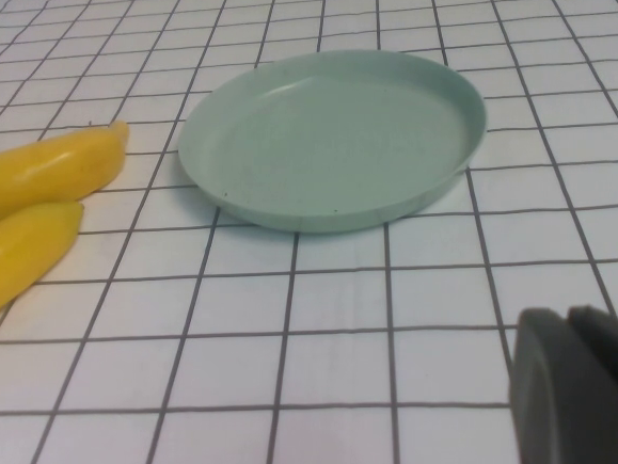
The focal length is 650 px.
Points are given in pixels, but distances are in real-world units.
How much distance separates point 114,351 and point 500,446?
0.178 metres

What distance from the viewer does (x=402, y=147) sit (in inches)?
16.08

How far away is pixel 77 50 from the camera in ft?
2.023

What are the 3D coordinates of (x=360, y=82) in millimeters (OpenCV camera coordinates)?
(38, -110, 479)

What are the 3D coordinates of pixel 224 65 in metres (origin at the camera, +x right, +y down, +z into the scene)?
(-0.071, -0.141, 0.553)

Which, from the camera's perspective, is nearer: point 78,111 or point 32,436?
point 32,436

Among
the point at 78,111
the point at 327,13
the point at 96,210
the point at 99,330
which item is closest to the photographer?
the point at 99,330

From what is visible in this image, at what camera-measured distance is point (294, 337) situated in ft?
0.993

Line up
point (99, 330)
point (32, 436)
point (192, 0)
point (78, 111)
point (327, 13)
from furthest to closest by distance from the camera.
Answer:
1. point (192, 0)
2. point (327, 13)
3. point (78, 111)
4. point (99, 330)
5. point (32, 436)

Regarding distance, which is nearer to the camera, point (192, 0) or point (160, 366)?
point (160, 366)

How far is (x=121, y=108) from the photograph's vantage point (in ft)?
1.672

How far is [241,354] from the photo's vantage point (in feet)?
0.979

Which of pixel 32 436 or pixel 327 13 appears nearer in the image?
pixel 32 436

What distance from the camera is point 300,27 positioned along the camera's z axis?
1.964ft

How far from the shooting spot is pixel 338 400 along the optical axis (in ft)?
0.895

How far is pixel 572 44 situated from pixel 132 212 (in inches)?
14.11

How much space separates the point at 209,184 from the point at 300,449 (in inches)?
7.44

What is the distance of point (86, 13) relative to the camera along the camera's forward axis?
695 millimetres

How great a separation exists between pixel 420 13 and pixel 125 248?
0.368 metres

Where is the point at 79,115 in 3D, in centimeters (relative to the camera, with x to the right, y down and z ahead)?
(-17.7, -9.0, 50.7)

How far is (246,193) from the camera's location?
38.8 cm

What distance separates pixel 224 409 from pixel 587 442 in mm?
214

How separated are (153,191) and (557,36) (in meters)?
0.343
